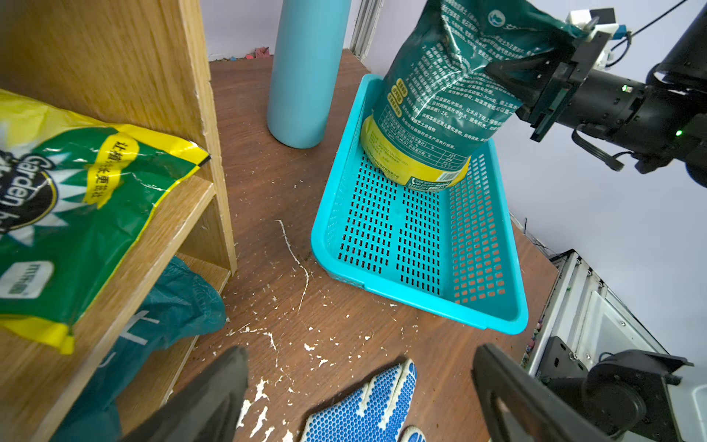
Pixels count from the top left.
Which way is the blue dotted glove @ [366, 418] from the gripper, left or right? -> Going by the photo, right.
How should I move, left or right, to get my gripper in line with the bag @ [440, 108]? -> Right, no doubt.
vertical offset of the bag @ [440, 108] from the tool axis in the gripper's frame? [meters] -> The TCP, moving up or down in the end effector's frame to center on the bag @ [440, 108], needs to go 0.06 m up.
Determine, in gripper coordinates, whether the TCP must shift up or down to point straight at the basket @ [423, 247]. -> For pointing at the basket @ [423, 247], the required vertical shift in the gripper's frame is down.
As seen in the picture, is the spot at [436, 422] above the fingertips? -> No.
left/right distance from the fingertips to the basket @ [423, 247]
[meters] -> 0.11 m right, roughly.
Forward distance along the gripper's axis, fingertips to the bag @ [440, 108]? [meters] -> I'd say 0.29 m.
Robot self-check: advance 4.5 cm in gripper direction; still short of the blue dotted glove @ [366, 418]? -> yes
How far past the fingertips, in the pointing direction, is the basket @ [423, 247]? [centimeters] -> Approximately 29 cm.
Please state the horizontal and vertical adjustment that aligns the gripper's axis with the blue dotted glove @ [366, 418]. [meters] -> It's 0.01 m right and 0.21 m down in the gripper's frame.
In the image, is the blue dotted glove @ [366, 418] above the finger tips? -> No.
